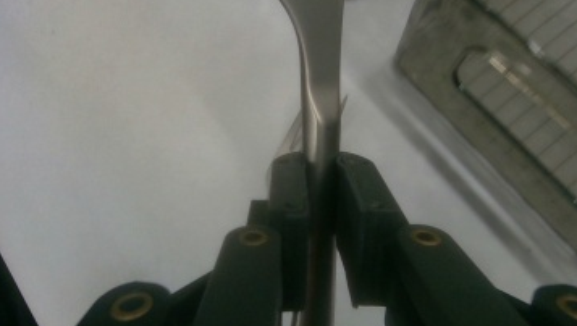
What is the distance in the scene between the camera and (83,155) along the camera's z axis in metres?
0.20

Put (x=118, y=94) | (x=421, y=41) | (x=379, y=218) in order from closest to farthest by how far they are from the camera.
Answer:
(x=379, y=218), (x=421, y=41), (x=118, y=94)

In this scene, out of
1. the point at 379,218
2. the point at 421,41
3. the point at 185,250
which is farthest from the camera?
the point at 185,250

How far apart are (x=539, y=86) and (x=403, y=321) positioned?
0.348 ft

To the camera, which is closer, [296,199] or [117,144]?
[296,199]

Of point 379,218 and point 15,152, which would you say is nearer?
point 379,218

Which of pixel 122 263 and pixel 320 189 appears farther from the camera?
pixel 122 263

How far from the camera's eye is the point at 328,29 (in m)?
0.08

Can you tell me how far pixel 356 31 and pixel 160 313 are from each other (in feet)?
0.63

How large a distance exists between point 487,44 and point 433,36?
27 mm

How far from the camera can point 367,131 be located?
0.632ft

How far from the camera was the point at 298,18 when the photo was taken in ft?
0.26

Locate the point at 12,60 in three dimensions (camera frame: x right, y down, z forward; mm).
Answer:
(-175, -65, 220)

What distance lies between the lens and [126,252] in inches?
7.42

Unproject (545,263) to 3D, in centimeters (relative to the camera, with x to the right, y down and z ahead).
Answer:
(12.5, 4.9, 17.1)

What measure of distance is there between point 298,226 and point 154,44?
19.0cm

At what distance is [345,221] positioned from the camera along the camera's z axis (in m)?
0.08

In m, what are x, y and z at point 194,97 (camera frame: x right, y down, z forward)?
(-0.055, -0.038, 0.205)

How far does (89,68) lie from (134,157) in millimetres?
67

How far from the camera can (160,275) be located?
0.18m

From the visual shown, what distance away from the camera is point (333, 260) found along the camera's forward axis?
9.2 cm

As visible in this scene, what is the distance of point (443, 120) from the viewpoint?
190 millimetres

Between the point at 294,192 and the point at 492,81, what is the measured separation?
0.11 metres
